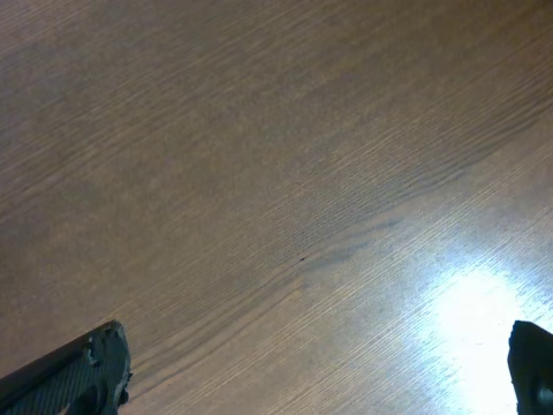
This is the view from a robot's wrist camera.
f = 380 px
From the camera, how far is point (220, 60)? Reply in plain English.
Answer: 30.8 centimetres, roughly.
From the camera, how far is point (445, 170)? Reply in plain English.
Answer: 32.0 centimetres, roughly.
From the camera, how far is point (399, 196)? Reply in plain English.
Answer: 31.7 centimetres, roughly.
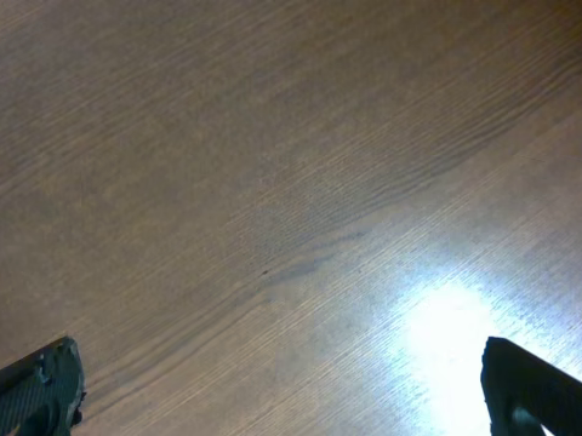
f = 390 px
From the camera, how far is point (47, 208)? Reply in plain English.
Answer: 27.7 centimetres, roughly.
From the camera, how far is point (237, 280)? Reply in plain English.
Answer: 30.5 centimetres, roughly.
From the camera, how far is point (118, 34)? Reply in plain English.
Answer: 29.0 centimetres, roughly.
